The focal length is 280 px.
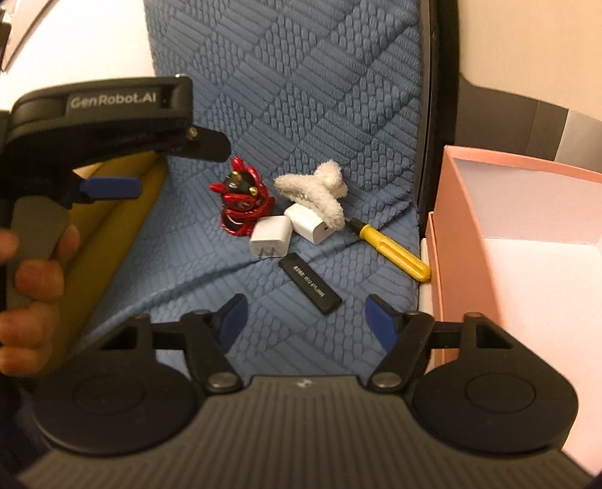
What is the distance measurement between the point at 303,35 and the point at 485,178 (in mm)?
251

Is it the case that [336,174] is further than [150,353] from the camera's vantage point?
Yes

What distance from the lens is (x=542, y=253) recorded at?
0.27 metres

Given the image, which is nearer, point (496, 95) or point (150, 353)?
point (150, 353)

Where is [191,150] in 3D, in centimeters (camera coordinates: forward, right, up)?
(13.8, -6.4, 4.4)

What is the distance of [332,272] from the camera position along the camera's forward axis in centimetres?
30.2

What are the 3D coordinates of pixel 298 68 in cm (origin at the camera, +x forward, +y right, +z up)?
(27.7, -1.1, 18.4)

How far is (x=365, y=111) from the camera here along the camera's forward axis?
28.7 centimetres

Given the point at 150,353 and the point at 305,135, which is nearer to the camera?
the point at 150,353

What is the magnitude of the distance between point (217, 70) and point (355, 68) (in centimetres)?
16.9

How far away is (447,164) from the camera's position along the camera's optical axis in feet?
0.80

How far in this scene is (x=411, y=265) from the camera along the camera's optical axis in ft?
0.92

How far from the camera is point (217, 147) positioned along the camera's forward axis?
0.16m

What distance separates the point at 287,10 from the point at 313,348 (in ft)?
1.15

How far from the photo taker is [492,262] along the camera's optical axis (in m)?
0.28

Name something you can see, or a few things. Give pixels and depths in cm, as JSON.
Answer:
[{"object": "blue mat", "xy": [301, 94], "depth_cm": 29.5}, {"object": "pink box", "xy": [463, 241], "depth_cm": 19.0}]

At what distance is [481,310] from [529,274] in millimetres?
195

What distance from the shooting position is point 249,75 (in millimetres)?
294
